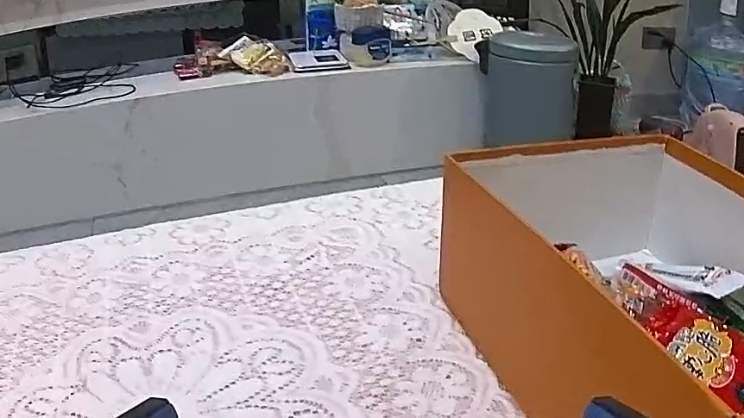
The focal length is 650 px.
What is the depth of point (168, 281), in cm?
52.0
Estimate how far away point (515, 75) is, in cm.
156.8
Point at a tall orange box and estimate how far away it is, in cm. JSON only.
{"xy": [557, 342], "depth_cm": 33.0}
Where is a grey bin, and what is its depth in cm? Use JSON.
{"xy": [528, 101], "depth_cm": 159.0}
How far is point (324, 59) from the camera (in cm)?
168.2
